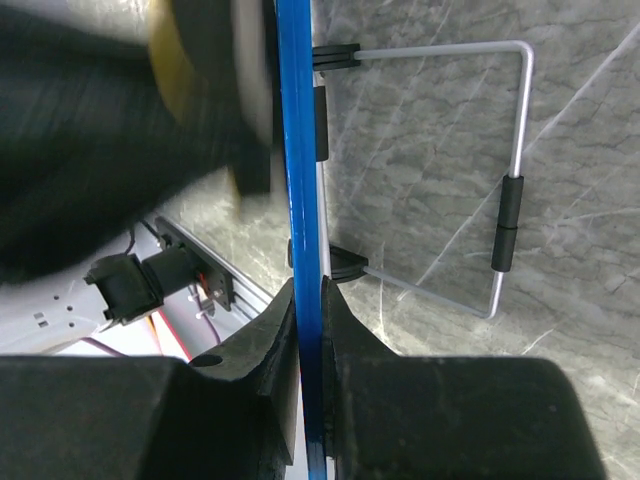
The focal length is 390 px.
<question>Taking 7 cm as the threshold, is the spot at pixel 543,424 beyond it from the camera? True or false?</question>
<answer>False</answer>
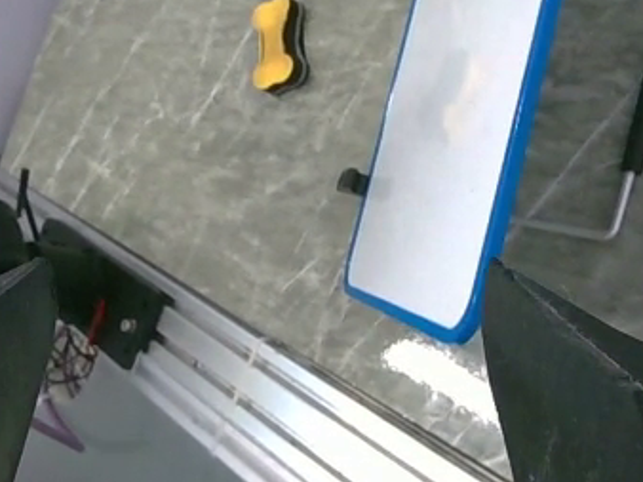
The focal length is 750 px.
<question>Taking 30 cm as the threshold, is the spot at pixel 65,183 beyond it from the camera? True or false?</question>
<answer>True</answer>
